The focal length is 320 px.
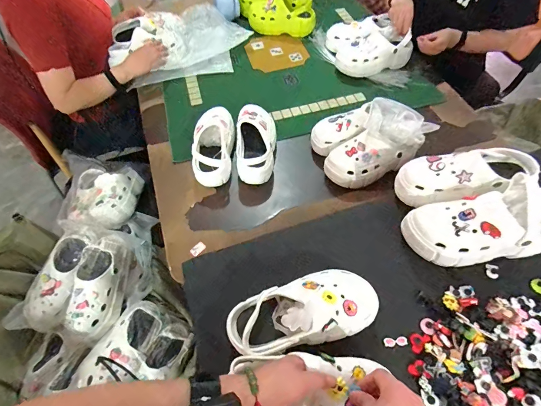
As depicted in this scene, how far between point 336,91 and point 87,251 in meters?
0.908

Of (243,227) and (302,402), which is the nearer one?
(302,402)

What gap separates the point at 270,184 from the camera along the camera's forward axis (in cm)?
86.5

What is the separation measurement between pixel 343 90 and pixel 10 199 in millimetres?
1652

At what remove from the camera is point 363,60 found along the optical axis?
40.91 inches

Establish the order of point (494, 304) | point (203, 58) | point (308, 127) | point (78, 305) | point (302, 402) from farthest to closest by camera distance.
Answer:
point (203, 58) > point (308, 127) > point (78, 305) > point (494, 304) > point (302, 402)

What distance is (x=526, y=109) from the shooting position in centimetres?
111.2

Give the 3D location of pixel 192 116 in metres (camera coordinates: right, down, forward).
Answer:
(-0.247, -0.273, 0.996)

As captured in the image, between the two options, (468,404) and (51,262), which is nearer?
(468,404)

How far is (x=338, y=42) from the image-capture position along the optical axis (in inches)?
44.31

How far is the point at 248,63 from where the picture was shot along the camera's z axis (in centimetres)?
114.0

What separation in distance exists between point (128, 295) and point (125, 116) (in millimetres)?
635

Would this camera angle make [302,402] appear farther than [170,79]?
No

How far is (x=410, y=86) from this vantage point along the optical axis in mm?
1045

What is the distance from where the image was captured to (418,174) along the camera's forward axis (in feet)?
2.150

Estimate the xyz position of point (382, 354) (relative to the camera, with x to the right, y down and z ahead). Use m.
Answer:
(0.185, 0.252, 0.543)

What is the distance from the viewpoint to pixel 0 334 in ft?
2.335

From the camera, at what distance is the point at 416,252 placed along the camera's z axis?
2.047 feet

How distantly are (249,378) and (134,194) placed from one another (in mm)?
813

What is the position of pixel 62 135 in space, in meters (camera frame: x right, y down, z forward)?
(-0.693, -0.225, 1.028)

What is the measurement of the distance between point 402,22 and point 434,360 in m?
0.971

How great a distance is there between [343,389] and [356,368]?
0.033 m

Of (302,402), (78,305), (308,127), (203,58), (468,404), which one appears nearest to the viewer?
(302,402)
